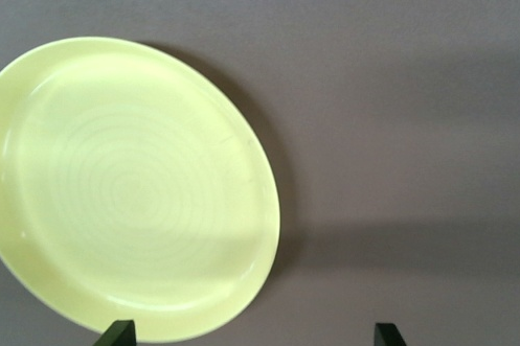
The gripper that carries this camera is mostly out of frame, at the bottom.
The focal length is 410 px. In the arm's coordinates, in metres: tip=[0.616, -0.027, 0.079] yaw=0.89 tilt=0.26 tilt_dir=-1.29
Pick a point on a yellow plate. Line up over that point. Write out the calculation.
Yellow plate: pixel (120, 186)
Spot straight below the gripper: (287, 242)
Gap right in the picture ≈ -0.099 m
Gap up in the picture ≈ 0.033 m
Picture right, in the arm's axes = (cos(yaw), sin(yaw)) = (cos(0.89), sin(0.89)) = (0.629, 0.777)
Picture up, in the arm's axes = (-sin(yaw), cos(yaw)) = (-0.777, 0.629)
Move = gap right * picture right + gap up * picture up = -0.099 * (0.629, 0.777) + 0.033 * (-0.777, 0.629) = (-0.088, -0.056) m
New position = tip + move = (0.616, -0.027) + (-0.088, -0.056) = (0.528, -0.083) m
Distance to move = sqrt((-0.088)^2 + (-0.056)^2) = 0.104 m
Lined up already (within 0.02 m)? 0.104 >= 0.02, so no
